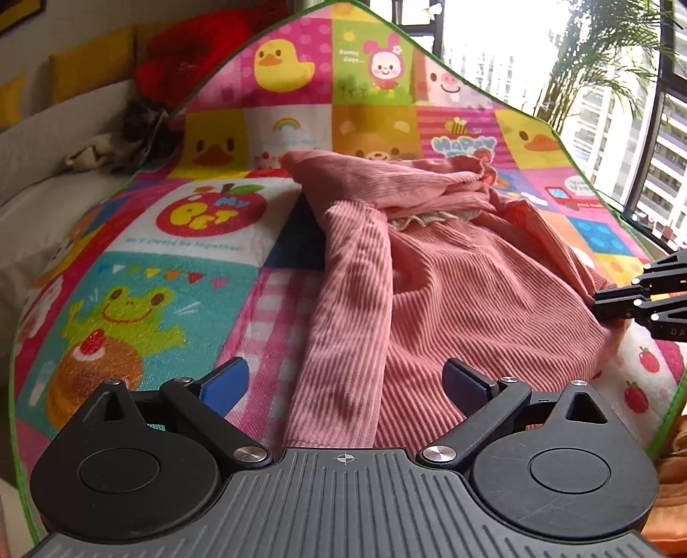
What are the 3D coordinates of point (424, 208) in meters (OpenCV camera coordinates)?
(0.078, -0.076, 0.310)

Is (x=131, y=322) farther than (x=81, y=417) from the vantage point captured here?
Yes

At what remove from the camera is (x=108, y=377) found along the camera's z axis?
0.161 meters

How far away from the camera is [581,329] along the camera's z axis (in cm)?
19.7

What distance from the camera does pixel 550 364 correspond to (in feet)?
0.577

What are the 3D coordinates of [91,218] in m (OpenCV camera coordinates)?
(-0.447, -0.118, 0.432)

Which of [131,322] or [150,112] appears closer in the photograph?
[131,322]

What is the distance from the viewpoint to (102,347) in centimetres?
17.9

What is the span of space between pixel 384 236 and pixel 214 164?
1.905 feet

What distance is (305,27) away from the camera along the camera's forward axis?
19.57 inches

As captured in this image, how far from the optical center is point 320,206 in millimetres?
311

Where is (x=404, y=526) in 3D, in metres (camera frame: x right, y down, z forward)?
(0.010, 0.040, 0.042)

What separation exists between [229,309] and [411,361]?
0.133 meters

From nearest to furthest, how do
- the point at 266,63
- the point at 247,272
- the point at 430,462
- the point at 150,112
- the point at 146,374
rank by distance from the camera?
1. the point at 430,462
2. the point at 146,374
3. the point at 247,272
4. the point at 266,63
5. the point at 150,112

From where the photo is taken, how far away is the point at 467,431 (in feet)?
0.230

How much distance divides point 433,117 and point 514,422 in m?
0.707

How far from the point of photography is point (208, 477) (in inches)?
2.01

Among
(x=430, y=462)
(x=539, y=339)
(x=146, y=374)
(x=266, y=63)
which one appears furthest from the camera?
(x=266, y=63)

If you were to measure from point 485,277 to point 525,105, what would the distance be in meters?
2.037

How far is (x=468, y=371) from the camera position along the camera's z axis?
4.54 inches

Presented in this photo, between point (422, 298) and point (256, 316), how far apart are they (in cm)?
11.4

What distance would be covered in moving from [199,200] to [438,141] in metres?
0.511

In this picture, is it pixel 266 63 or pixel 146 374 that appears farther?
pixel 266 63
